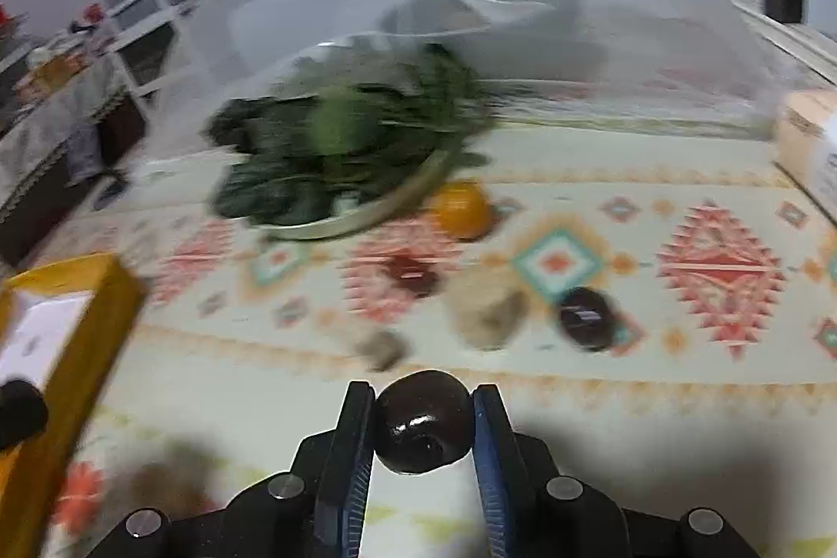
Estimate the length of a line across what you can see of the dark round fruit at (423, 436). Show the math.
True size ≈ 2.7 cm
Edges: (423, 371), (423, 472)
Size in the image = 472 - 371 = 101 px
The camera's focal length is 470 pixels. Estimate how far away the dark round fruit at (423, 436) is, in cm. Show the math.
Depth = focal length × true size / size in the image = 470 × 2.7 / 101 = 12.6 cm
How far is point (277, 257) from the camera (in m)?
0.321
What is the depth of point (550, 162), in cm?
31.0
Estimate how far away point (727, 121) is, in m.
0.266
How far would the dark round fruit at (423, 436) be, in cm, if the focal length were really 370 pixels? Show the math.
Depth = focal length × true size / size in the image = 370 × 2.7 / 101 = 9.9 cm
